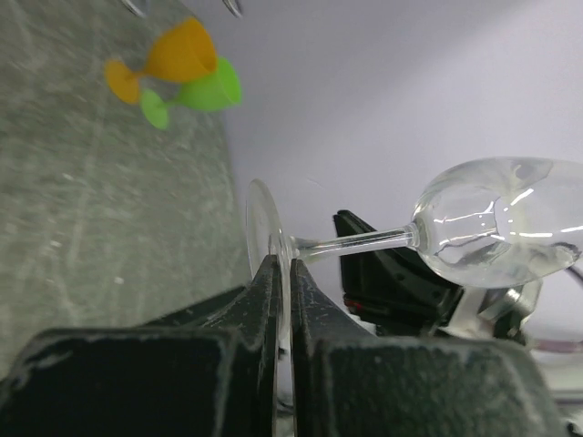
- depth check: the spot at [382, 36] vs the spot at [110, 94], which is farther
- The spot at [382, 36].
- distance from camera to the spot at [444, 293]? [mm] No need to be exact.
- 299 millimeters.
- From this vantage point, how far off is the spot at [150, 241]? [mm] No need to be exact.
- 596 millimeters.
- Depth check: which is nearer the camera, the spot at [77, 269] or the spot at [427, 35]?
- The spot at [77, 269].
